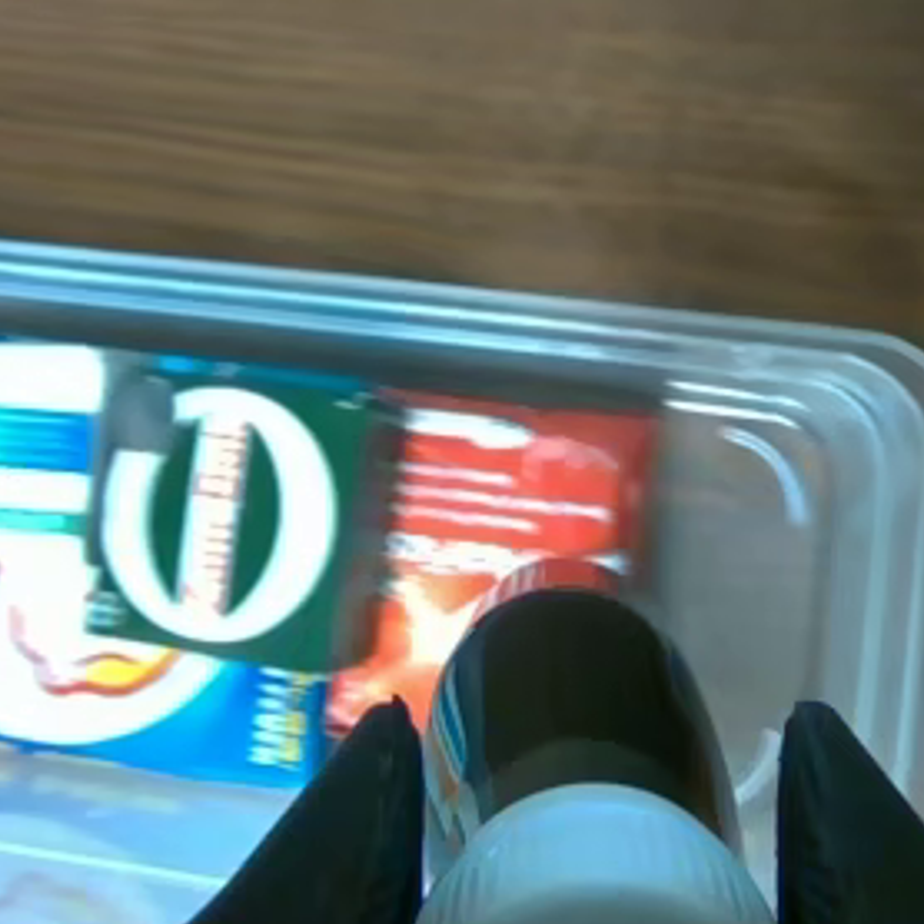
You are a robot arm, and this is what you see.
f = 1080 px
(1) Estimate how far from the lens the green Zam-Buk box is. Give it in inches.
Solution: Its depth is about 9.3 inches.
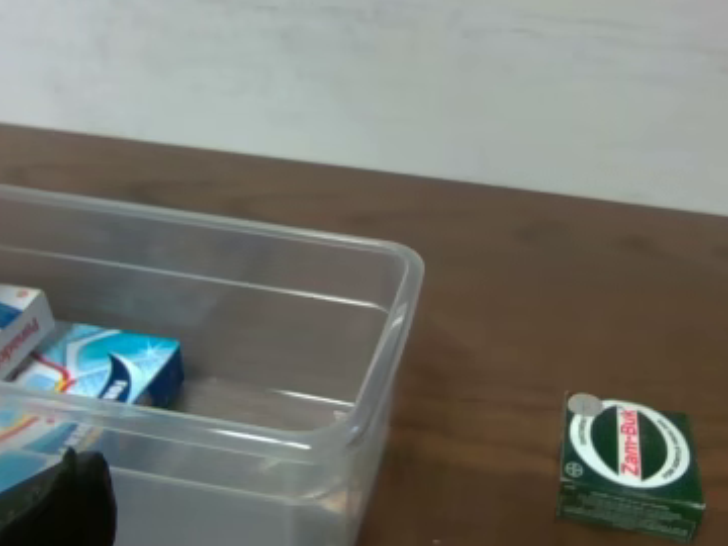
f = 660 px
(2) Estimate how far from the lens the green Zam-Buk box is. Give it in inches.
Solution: Its depth is about 11.6 inches.
